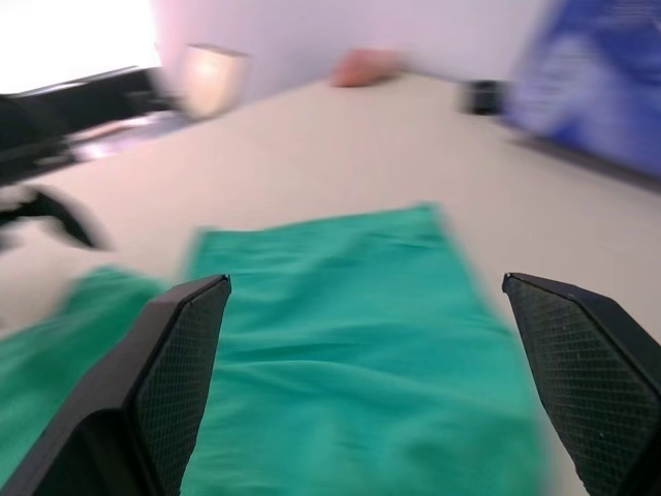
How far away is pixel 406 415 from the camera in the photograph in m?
0.23

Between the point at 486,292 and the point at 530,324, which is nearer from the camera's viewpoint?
the point at 530,324

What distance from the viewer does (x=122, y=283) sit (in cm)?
34.0

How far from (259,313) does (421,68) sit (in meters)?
0.64

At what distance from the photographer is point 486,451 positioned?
8.09 inches

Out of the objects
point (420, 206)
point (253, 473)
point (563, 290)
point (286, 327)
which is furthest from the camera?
point (420, 206)

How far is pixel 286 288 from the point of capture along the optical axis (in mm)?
329

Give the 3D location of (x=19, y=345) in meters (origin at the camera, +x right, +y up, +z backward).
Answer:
(-0.229, -0.072, -0.301)

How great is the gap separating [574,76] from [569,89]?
1.3 cm

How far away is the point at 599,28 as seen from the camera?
40.4 centimetres

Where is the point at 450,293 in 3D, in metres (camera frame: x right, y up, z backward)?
(0.096, -0.034, -0.312)

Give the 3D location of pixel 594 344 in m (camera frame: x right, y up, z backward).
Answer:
(0.046, -0.016, -0.069)

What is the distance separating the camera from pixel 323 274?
33.9 centimetres

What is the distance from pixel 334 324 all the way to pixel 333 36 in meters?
0.78

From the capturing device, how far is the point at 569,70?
1.400ft

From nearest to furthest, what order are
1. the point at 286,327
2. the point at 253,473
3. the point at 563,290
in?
the point at 563,290
the point at 253,473
the point at 286,327

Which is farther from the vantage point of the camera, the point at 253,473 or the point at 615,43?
the point at 615,43

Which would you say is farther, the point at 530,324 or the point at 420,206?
the point at 420,206

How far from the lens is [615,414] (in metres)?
0.06

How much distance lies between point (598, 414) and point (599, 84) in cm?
45.5

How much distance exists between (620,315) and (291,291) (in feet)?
0.87

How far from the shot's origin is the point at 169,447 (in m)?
0.07

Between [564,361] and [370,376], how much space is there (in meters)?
0.18
